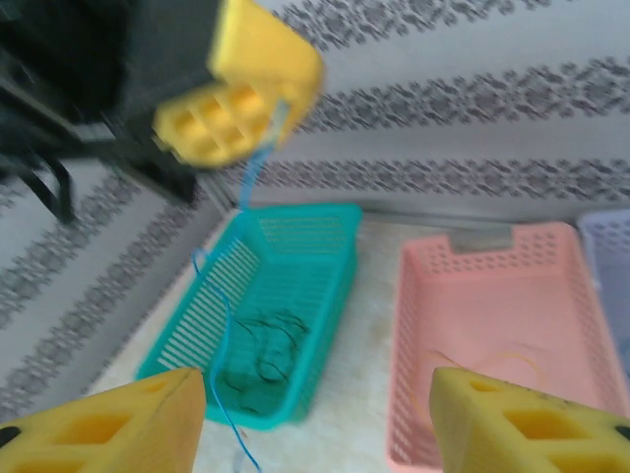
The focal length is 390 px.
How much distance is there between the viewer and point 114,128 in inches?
5.31

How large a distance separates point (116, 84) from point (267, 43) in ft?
0.192

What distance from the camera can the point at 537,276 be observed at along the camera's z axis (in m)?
0.518

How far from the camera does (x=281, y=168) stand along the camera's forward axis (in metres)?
0.813

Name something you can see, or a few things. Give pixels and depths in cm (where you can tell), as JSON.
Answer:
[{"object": "pink basket", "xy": [413, 326], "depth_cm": 51.9}, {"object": "blue cable", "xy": [224, 336]}]

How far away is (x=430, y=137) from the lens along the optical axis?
582mm

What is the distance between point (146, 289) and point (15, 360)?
25.7cm

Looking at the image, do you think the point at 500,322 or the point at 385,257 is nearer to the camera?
the point at 500,322

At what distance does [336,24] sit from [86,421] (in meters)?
0.556

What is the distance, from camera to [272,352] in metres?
0.600

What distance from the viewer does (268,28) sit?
13.1 cm

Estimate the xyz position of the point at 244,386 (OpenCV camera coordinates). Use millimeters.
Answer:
(-106, 219, 580)

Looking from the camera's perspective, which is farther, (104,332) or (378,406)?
(104,332)

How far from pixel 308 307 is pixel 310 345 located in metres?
0.174

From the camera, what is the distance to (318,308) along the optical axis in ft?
2.056

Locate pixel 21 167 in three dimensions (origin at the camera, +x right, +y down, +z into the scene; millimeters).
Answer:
(-129, -32, 168)

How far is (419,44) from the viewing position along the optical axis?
485 mm

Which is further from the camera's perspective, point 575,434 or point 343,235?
point 343,235
